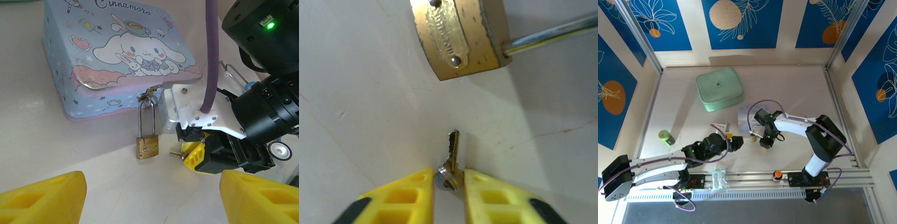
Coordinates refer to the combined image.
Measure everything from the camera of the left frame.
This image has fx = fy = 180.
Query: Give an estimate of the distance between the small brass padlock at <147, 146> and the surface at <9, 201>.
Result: about 17 centimetres
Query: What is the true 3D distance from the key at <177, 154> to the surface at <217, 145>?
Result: about 9 centimetres
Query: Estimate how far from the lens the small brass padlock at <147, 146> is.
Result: about 22 centimetres
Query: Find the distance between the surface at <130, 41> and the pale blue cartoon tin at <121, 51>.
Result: about 2 centimetres
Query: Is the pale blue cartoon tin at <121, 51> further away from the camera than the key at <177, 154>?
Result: nope
